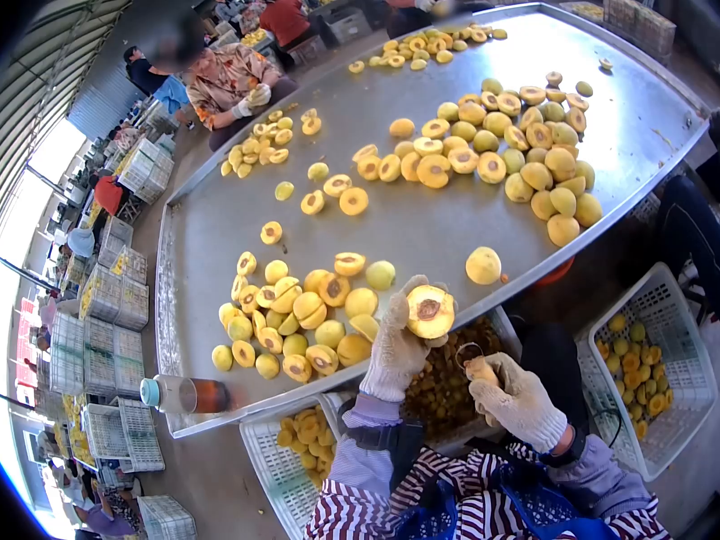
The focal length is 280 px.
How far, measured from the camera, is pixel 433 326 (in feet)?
1.114

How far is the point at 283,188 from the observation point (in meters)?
0.781

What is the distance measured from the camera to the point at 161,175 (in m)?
2.390

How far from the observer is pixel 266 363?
59.7cm

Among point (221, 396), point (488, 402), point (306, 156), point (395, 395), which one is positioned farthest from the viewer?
point (306, 156)

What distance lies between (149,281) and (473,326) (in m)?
2.471

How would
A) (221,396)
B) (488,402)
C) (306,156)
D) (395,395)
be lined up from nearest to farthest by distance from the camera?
(488,402) → (395,395) → (221,396) → (306,156)

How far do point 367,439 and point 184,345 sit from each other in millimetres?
784

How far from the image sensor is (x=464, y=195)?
1.856 feet

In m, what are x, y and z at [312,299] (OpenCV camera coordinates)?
(-0.098, 0.061, 0.563)

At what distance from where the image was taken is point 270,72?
1048 mm

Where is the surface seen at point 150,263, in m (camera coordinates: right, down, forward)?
(-1.907, -0.051, 1.981)

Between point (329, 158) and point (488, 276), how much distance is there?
570 millimetres

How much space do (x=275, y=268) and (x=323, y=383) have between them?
12.49 inches

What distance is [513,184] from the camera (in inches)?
19.48

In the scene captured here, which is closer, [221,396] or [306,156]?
[221,396]

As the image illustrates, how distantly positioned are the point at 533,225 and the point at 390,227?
12.30 inches

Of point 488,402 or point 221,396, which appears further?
point 221,396

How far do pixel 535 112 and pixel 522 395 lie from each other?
650 mm

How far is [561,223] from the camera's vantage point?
0.422 metres

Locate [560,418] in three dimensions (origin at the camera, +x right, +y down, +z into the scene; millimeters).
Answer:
(218, 167, 213)

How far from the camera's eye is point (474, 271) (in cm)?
47.6
